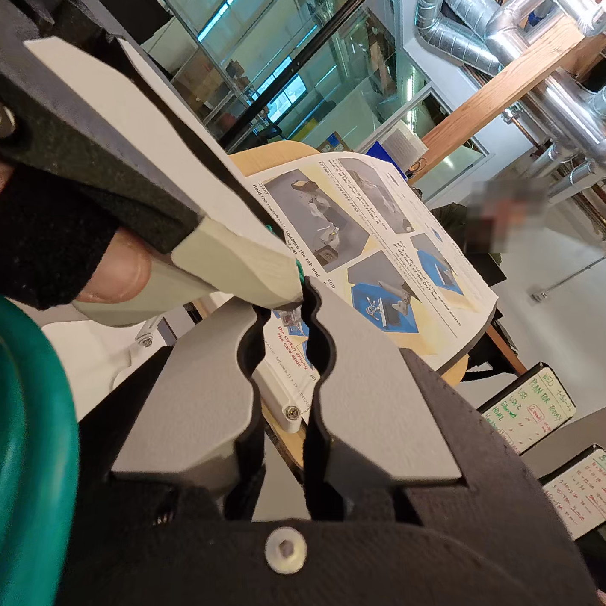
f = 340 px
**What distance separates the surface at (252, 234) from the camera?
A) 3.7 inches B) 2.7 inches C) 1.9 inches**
A

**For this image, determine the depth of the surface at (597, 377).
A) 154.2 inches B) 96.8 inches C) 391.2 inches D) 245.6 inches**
A

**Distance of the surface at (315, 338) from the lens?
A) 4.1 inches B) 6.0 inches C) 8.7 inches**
A

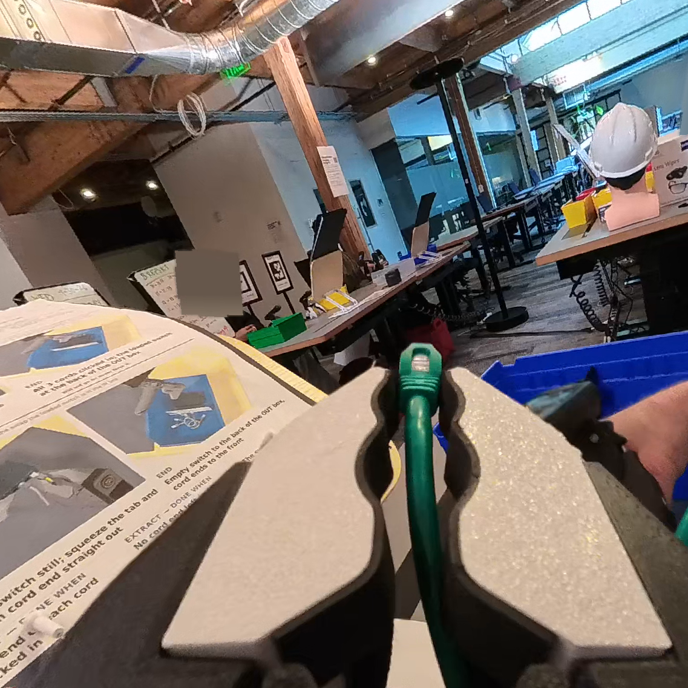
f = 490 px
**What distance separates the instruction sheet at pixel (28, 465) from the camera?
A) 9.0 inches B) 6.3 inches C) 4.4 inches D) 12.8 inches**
D

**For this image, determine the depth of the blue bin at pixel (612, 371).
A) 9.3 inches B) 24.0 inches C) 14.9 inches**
B

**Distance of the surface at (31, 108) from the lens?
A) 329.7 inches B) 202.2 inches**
B

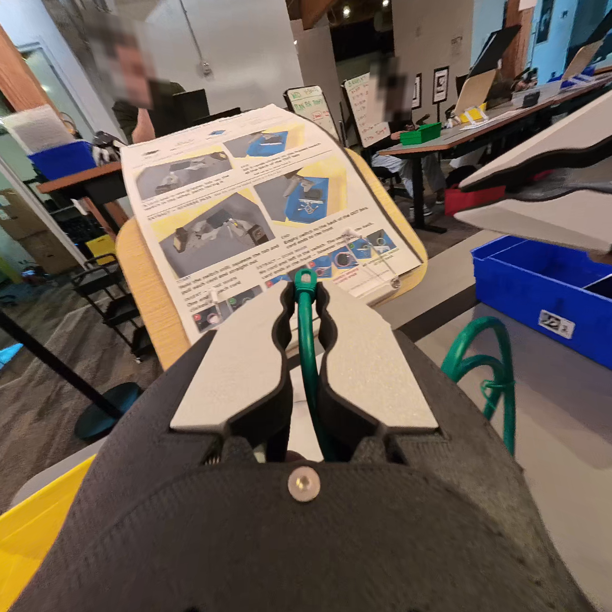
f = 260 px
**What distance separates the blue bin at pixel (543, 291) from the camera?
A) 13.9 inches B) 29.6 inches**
A

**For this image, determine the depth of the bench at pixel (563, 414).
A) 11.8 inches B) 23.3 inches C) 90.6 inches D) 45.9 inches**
A

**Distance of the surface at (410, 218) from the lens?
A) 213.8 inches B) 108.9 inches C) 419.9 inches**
B

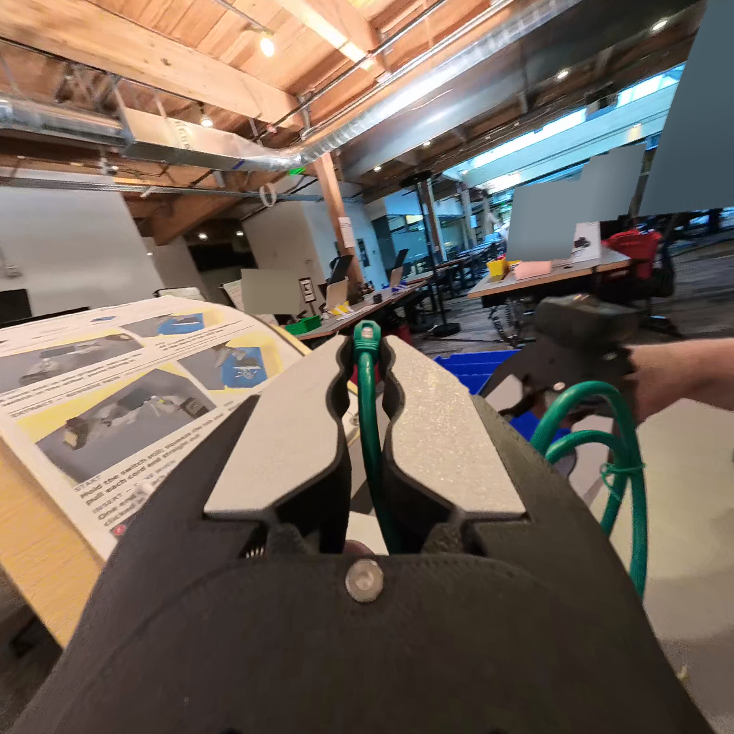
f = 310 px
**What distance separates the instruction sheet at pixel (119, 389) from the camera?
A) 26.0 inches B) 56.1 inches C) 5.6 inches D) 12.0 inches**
D

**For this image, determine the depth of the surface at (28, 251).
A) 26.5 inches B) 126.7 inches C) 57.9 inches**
B

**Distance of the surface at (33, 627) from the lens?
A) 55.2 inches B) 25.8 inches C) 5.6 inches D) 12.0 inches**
A

